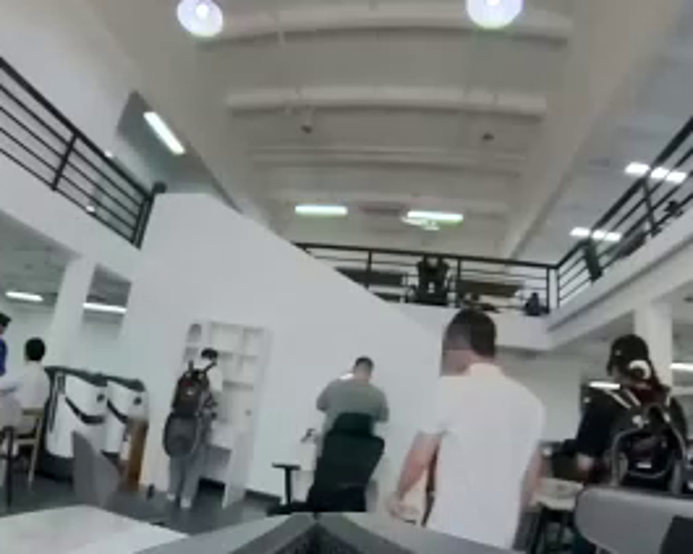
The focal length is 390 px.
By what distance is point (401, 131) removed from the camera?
6.43m

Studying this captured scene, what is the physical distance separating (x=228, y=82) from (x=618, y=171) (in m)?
6.39

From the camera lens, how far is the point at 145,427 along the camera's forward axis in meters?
3.51

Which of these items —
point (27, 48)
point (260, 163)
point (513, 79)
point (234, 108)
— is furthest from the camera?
point (260, 163)

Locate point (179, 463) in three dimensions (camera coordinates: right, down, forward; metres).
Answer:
(-1.452, 1.628, 3.022)

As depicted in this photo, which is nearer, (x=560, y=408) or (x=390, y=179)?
(x=560, y=408)

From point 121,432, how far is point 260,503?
61.81 inches

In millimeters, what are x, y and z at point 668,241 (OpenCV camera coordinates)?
(2618, -342, 2812)

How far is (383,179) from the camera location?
7598mm

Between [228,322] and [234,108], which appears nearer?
[228,322]

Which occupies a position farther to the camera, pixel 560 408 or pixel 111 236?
pixel 560 408

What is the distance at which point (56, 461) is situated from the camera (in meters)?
2.68

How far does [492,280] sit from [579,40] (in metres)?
3.46

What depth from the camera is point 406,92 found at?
573.0 centimetres

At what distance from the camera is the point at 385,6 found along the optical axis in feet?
15.17

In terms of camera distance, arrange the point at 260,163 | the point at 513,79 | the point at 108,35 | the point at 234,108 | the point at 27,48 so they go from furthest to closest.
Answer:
1. the point at 260,163
2. the point at 234,108
3. the point at 513,79
4. the point at 108,35
5. the point at 27,48

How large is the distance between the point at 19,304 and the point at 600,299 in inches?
360.33

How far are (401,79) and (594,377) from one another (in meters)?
5.43

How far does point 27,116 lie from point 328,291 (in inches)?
139.63

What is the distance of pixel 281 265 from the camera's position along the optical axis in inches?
167.27

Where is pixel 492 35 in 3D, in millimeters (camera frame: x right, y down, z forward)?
(1924, -3154, 4715)

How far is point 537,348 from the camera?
501.6 centimetres

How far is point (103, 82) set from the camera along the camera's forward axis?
4.00 meters
